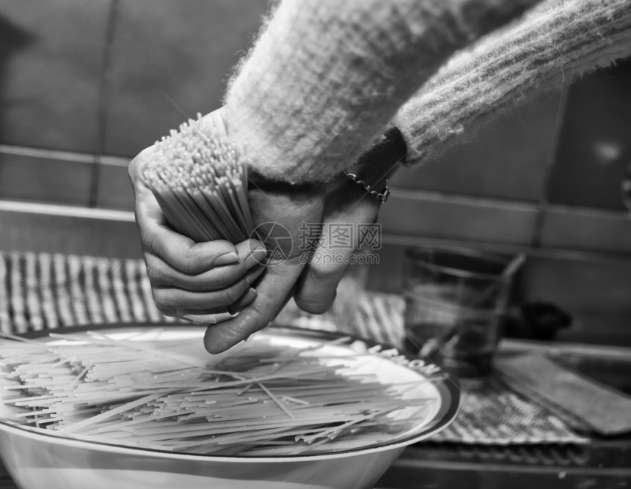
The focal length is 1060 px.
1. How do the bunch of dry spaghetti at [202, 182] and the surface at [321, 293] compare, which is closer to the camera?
bunch of dry spaghetti at [202, 182]
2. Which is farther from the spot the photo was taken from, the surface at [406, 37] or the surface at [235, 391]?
surface at [235, 391]
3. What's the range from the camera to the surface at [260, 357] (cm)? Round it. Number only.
79
